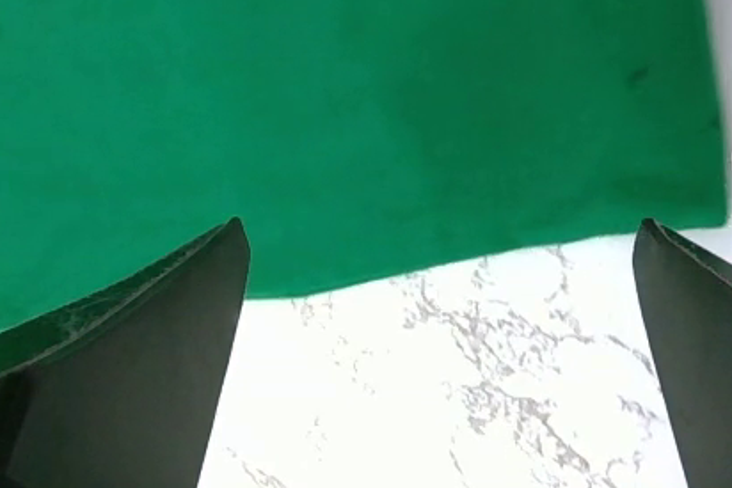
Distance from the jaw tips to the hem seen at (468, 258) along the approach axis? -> 2.6cm.
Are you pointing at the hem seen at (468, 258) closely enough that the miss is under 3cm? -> No.
